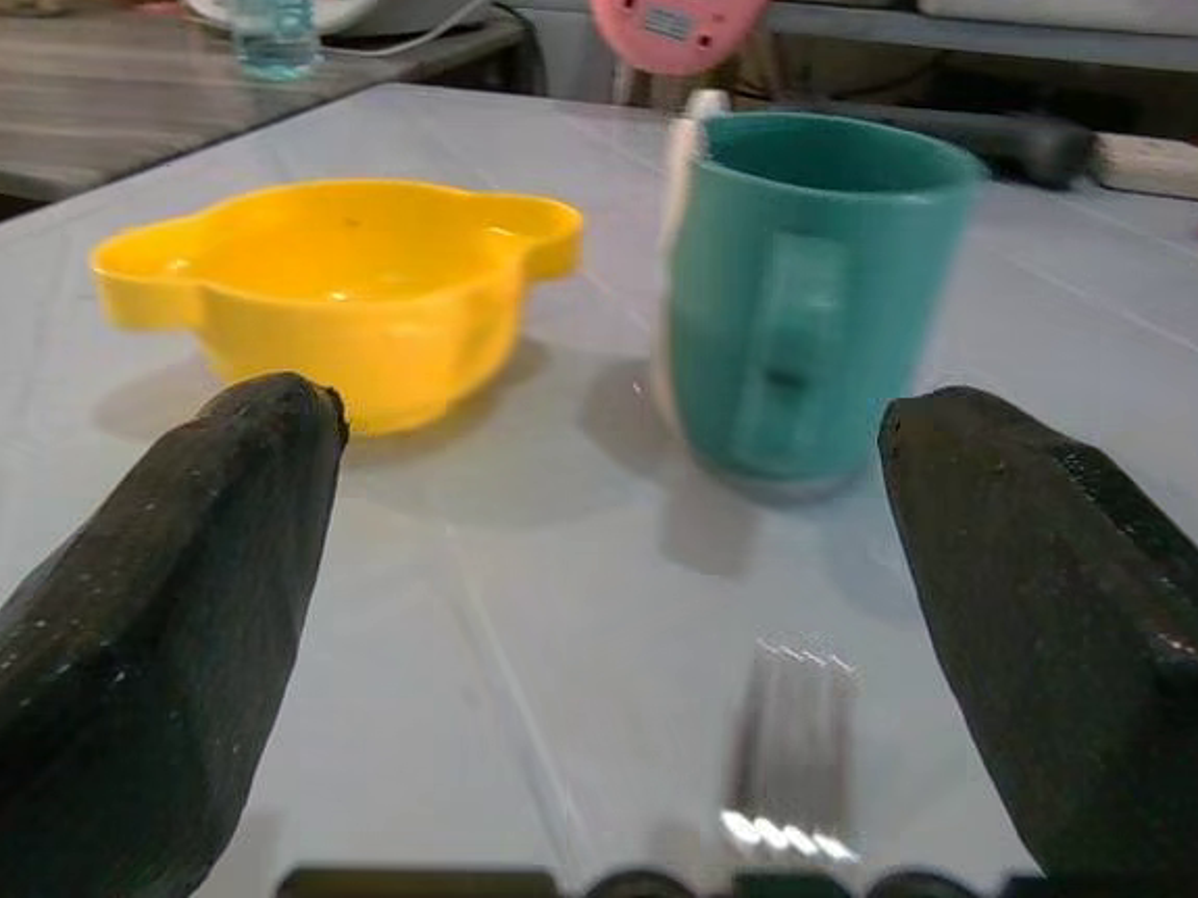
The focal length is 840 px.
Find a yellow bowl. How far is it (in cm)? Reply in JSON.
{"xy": [373, 257], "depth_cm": 31.2}
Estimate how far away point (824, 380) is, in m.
0.200
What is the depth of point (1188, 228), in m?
0.481
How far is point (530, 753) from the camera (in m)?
0.172
